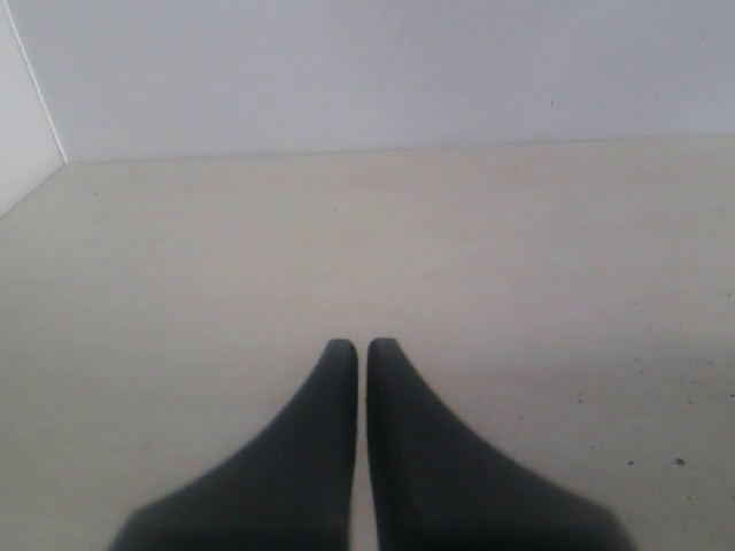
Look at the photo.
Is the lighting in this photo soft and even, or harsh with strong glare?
Soft and fairly even
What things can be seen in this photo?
Dark gripper fingers, a pale surface, dark specks, whitish walls
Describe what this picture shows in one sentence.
Two dark gripper fingers reach over a bare, pale beige surface with small dark specks at the right, bordered by plain whitish walls.
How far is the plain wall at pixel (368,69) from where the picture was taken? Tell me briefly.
Depth: 0.609 m.
